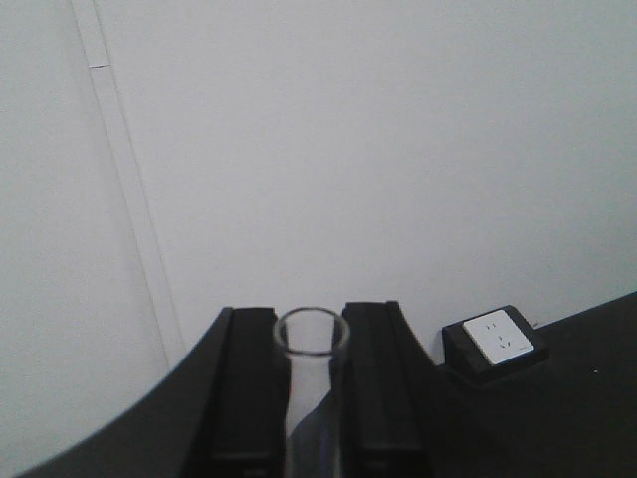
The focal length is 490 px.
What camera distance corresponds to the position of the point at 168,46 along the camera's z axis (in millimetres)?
635

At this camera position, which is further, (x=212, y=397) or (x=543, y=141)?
(x=543, y=141)

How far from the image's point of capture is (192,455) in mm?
68

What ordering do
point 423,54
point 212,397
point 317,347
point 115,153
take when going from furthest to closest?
point 423,54
point 115,153
point 317,347
point 212,397

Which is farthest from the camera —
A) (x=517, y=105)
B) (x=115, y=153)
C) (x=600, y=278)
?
(x=600, y=278)

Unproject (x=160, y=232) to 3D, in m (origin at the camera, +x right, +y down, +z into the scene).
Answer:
(-0.201, 0.021, 0.670)

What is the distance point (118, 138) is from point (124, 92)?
0.196ft

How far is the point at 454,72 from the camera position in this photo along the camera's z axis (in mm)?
782

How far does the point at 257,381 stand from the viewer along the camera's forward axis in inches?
3.65

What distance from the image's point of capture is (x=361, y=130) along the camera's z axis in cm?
74.7

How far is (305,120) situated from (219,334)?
63.1cm

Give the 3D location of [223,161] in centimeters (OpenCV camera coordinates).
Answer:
(-11.8, -7.7, 68.3)

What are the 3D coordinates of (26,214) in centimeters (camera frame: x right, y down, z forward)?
(-34.9, -0.3, 61.1)

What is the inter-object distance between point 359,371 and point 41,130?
62.4 cm

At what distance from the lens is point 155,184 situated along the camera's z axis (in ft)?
2.158

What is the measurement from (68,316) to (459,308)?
24.36 inches

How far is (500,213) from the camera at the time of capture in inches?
33.77

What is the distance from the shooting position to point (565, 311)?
950mm

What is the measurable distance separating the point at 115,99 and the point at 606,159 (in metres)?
0.851

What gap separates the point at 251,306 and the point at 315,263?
117 mm

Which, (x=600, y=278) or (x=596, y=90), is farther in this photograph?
(x=600, y=278)

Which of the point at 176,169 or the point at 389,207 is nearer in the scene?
the point at 176,169

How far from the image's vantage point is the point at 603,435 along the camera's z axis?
64.3cm
